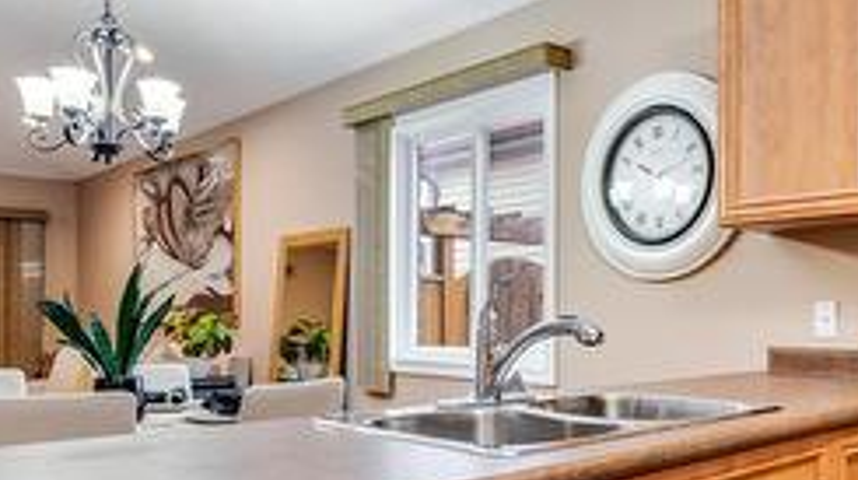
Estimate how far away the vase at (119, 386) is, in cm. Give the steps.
Edge pixels: (94, 379), (144, 417)
Real size ≈ 22.4 cm
Size in the image = √((144 − 94)² + (417 − 379)²) = 63 px
Focal length ≈ 850 px
Depth = focal length × real size ÷ size in the image = 850 × 22.4 ÷ 63 = 302.2 cm
